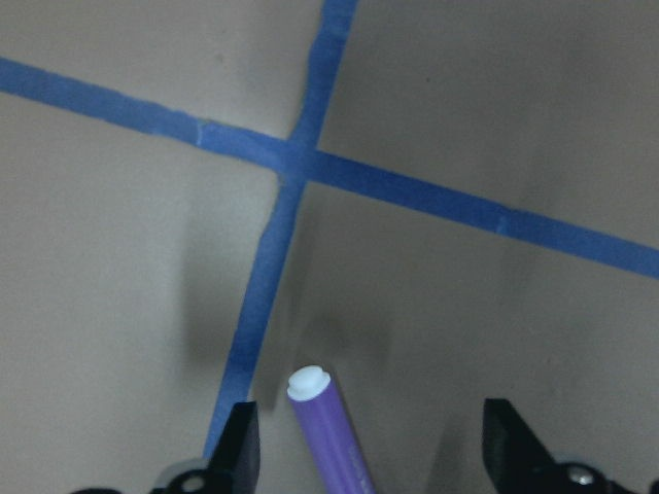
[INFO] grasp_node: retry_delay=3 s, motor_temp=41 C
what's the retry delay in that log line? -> The retry delay is 3 s.
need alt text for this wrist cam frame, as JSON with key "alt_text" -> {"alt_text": "Open black gripper jaws above a grey surface with crossed blue tape lines and a purple, white-ended cylindrical object"}
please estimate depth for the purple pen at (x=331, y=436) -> 6.4 inches
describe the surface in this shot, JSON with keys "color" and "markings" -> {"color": "grey", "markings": "crossing strips of blue tape"}
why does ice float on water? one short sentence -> Ice floats because it is less dense than liquid water.
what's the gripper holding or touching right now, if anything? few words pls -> Nothing, the jaws look open
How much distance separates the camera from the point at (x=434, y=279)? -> 6.5 inches
